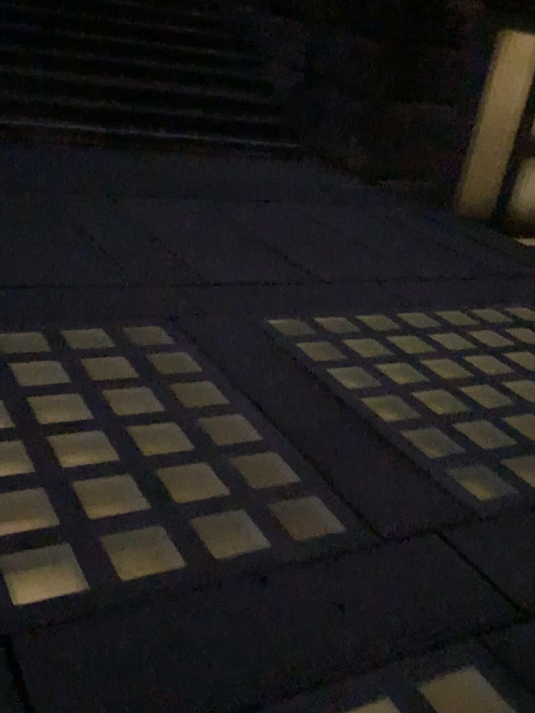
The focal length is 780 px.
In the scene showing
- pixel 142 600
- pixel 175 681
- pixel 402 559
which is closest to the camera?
pixel 175 681

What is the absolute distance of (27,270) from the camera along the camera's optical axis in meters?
3.96

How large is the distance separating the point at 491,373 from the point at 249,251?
180 centimetres

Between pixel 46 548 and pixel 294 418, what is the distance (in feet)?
3.87

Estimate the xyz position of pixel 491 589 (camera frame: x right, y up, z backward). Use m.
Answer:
(0.65, -0.67, -2.24)

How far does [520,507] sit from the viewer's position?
8.84 feet

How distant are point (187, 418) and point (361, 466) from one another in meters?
0.66

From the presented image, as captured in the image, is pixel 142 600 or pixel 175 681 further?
pixel 142 600

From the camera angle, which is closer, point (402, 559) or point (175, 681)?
point (175, 681)

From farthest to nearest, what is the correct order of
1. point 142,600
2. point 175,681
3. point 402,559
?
point 402,559, point 142,600, point 175,681

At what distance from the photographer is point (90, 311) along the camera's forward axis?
3.63 metres

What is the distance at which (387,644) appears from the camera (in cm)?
198

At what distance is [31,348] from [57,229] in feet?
5.16

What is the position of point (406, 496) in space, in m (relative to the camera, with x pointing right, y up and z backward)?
(0.47, -0.47, -2.63)

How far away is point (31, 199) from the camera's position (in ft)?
16.3

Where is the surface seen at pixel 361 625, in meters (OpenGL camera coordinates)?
(0.24, -0.70, -2.02)

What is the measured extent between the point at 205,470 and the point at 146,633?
0.77 m

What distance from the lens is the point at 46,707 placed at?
163 cm

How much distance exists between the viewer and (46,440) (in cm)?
257

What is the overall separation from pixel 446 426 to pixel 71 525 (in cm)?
161

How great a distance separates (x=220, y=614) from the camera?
1.97 meters

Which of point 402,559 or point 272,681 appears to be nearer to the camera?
point 272,681

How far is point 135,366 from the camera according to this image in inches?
125
